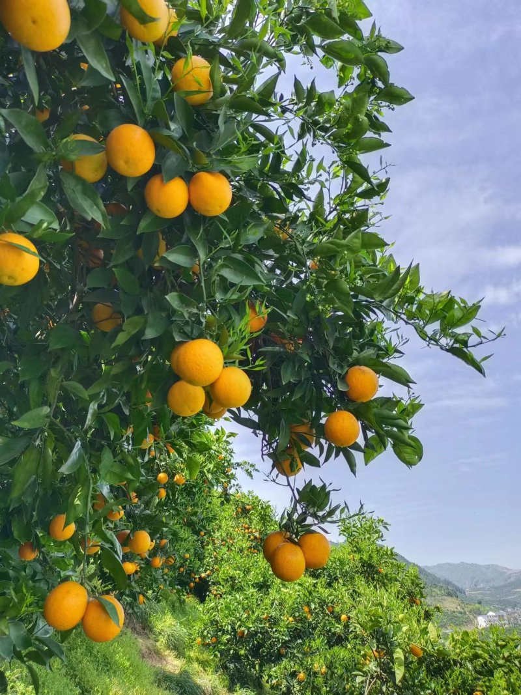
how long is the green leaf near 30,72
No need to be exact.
3 inches
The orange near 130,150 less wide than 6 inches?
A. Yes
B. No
A.
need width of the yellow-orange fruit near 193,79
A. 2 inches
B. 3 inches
B.
